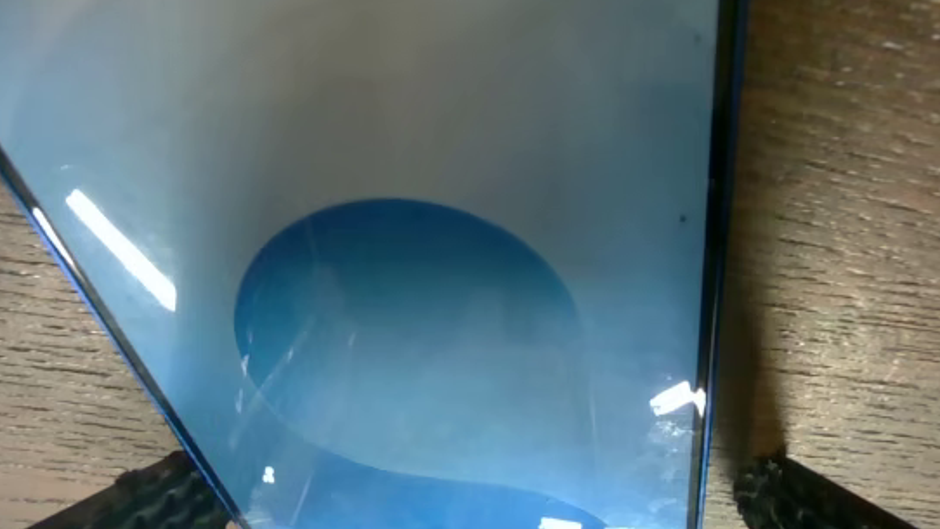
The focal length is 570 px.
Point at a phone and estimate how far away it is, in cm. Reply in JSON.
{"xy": [368, 176], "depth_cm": 6.6}
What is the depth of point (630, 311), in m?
0.07
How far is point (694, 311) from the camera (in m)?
0.08
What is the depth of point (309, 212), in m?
0.07
